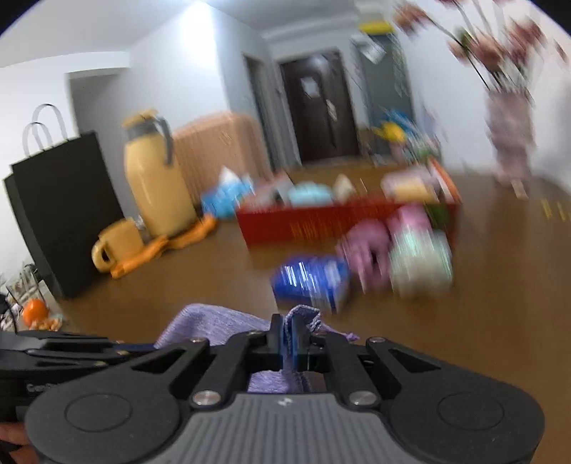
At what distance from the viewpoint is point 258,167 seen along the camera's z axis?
70.5 cm

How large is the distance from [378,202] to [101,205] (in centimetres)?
60.6

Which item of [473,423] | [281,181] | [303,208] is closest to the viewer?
[473,423]

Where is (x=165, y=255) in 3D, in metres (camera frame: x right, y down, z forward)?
(-0.249, -0.005, 0.505)

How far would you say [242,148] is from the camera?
63.2 cm

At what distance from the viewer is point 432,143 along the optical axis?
1.730m

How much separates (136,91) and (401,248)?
386.0cm

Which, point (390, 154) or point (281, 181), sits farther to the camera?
point (390, 154)

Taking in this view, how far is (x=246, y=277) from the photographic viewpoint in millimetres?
362

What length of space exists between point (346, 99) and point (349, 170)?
4.457 meters

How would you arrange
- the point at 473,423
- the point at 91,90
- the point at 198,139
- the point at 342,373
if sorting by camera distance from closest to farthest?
the point at 473,423
the point at 342,373
the point at 198,139
the point at 91,90

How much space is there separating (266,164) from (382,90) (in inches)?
102.94

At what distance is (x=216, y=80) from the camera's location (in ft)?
7.838

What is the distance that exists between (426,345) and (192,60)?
336.7 cm

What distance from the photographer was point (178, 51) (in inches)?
88.29

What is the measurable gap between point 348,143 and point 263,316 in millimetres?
4811

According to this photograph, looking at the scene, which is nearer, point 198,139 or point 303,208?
point 303,208

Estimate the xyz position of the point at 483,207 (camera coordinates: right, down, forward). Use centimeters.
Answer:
(36.7, -9.4, 38.7)

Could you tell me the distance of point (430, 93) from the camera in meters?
1.627

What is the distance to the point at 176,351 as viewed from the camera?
3.26 inches

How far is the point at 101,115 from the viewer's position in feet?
9.411

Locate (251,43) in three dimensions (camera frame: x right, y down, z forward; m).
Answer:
(-0.537, -3.313, 3.075)

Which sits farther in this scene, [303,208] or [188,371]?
[303,208]
